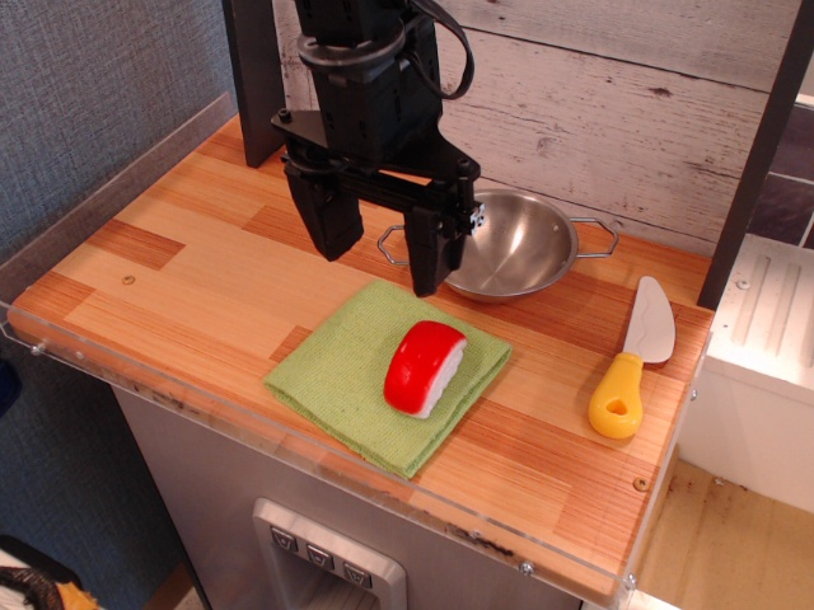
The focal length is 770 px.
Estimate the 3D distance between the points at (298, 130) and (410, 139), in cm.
5.0
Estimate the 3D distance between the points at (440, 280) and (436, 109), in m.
0.073
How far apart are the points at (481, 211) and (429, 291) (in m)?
0.046
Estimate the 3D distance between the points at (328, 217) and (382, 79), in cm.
8.5
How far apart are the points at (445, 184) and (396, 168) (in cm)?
2.1
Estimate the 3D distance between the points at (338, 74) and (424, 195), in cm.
6.0
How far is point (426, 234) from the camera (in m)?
0.307
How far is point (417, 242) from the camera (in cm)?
31.4
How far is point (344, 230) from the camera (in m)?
0.366
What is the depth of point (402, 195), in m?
0.316
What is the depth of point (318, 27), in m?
0.273
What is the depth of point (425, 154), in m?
0.303
